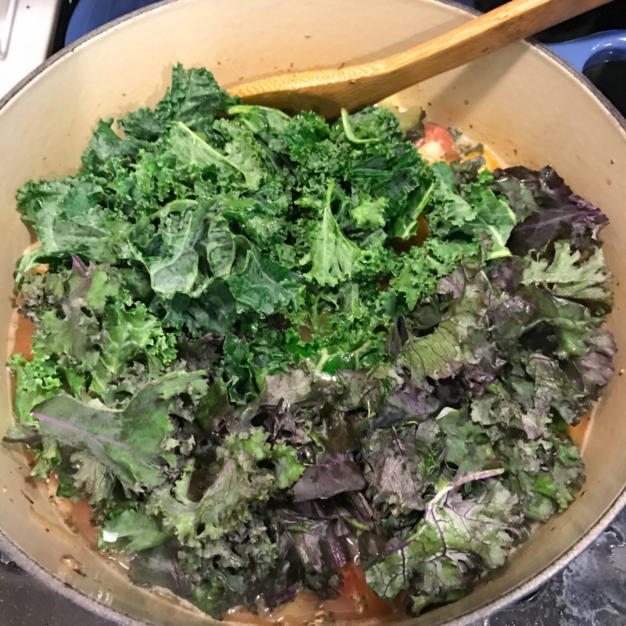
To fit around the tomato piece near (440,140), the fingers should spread 0.9 in.
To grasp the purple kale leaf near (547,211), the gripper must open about 1.5 in.
